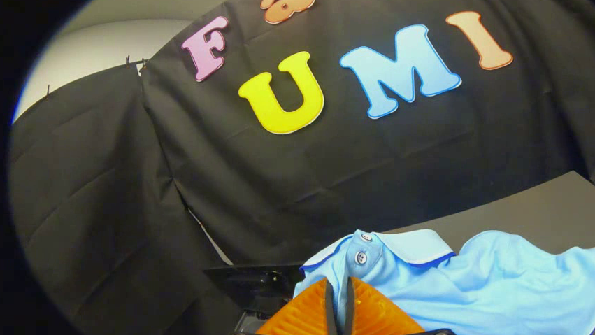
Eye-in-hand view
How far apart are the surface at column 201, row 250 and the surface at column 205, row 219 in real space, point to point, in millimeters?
About 159 millimeters.
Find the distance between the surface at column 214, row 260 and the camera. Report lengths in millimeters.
About 894 millimeters.
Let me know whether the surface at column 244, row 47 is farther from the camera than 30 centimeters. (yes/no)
Yes.
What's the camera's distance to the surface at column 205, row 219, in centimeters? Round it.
About 93 centimeters.
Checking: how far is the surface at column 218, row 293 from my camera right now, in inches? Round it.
About 32 inches.
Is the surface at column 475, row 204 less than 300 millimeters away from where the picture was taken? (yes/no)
No.
